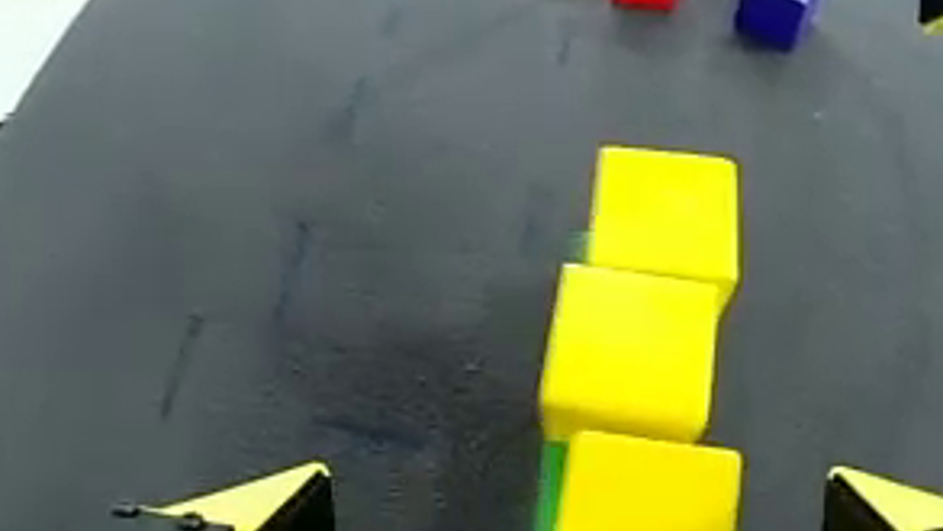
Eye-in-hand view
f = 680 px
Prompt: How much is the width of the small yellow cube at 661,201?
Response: Close to 1.2 inches.

